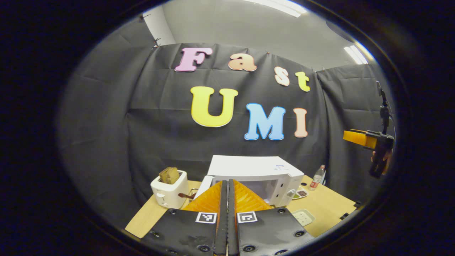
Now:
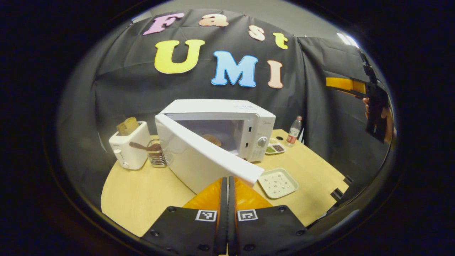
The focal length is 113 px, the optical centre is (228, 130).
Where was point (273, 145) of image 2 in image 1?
[298, 191]
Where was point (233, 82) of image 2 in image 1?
[264, 137]
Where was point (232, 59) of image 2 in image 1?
[263, 112]
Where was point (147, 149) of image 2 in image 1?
[189, 197]
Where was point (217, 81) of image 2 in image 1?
[249, 137]
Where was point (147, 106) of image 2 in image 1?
[183, 154]
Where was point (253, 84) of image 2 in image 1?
[281, 137]
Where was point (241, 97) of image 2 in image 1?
[271, 152]
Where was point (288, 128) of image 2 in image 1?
[311, 174]
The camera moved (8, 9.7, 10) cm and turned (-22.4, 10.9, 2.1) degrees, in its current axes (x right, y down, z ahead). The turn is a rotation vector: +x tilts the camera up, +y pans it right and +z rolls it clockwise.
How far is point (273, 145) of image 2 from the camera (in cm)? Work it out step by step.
In image 1: (298, 191)
Lens distortion: too large to triangulate
Depth by eye ≈ 68.4 cm
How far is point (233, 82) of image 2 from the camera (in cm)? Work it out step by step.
In image 1: (264, 137)
Lens distortion: too large to triangulate
Depth by eye ≈ 78.5 cm
